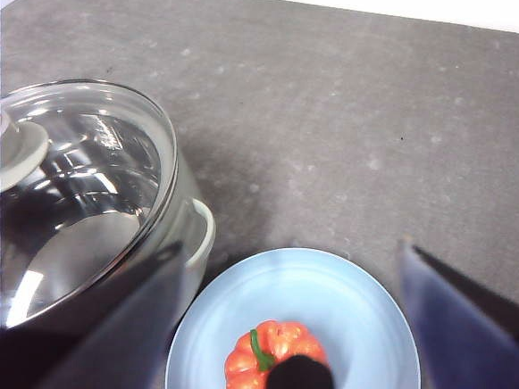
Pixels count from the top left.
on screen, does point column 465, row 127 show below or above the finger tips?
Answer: In the image, point column 465, row 127 is above the finger tips.
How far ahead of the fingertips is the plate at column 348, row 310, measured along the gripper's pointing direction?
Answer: 179mm or so.
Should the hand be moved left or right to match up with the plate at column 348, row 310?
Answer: Right!
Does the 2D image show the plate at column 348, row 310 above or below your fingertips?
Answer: In the 2D image, the plate at column 348, row 310 is below the fingertips.
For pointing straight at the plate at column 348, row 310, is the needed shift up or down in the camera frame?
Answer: Direction: down.
